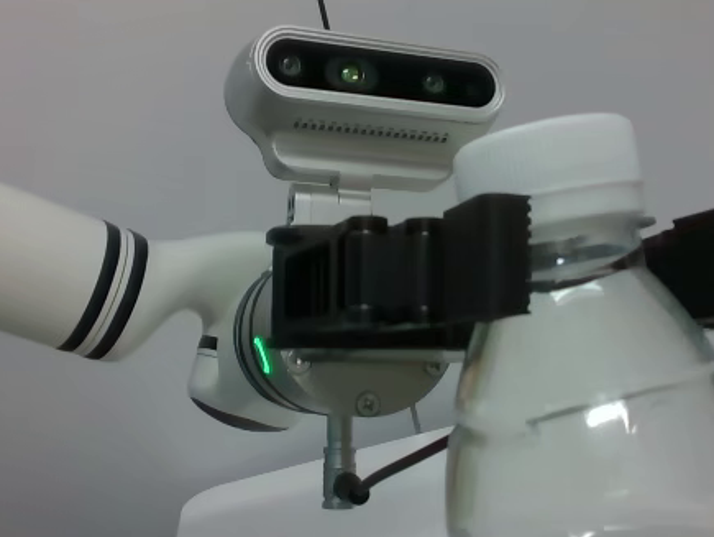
What depth would a depth sensor at the camera report for the point at (104,347)? around 399mm
What depth would a depth sensor at the camera report for the point at (235,436)? around 774mm
What depth would a depth sensor at the camera report for the point at (17,229)? around 383mm
What depth would a depth sensor at the camera report for the point at (87,440)? around 764mm
What depth would a depth sensor at the camera report for the point at (552,48)? around 738mm
